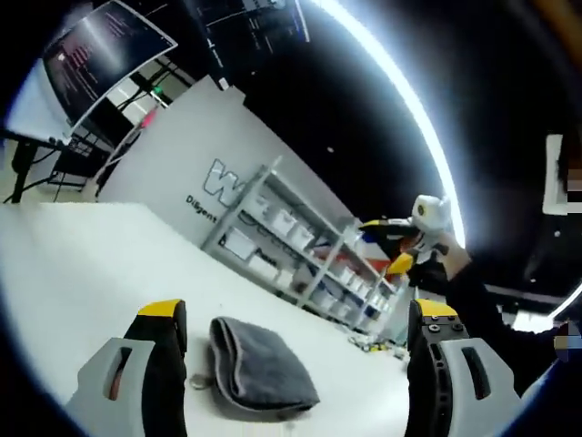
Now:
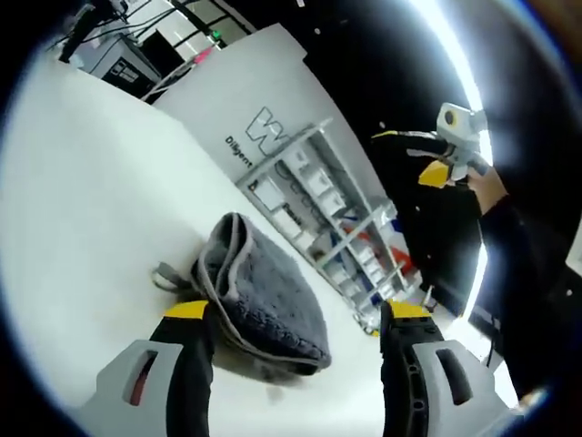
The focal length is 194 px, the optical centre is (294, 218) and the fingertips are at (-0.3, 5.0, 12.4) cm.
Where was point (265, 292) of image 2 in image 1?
[261, 376]
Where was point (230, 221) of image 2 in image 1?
[219, 327]
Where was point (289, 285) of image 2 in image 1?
[275, 361]
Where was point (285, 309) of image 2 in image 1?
[276, 381]
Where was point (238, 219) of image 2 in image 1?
[225, 325]
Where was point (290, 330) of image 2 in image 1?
[283, 395]
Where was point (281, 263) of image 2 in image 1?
[266, 346]
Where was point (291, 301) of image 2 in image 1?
[279, 373]
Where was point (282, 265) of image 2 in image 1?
[267, 347]
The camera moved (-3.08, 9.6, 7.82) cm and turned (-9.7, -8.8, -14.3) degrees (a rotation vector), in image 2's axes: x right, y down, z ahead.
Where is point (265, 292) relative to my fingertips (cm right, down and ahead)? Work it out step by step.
In image 1: (261, 376)
Lens distortion: too large to triangulate
Depth ≈ 15.3 cm
Right of the camera ≈ -2.4 cm
Down from the camera ≈ 6.3 cm
Offset = (right, down, depth) - fingertips = (-2.4, 6.3, 15.3) - (-0.3, 5.0, 12.4) = (-2.1, 1.3, 2.9) cm
Between the fingers? no
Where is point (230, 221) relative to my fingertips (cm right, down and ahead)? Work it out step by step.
In image 1: (219, 327)
Lens distortion: too large to triangulate
Depth ≈ 21.3 cm
Right of the camera ≈ -7.3 cm
Down from the camera ≈ 0.4 cm
Offset = (right, down, depth) - fingertips = (-7.3, 0.4, 21.3) - (-0.3, 5.0, 12.4) = (-7.0, -4.6, 8.9) cm
Between the fingers? no
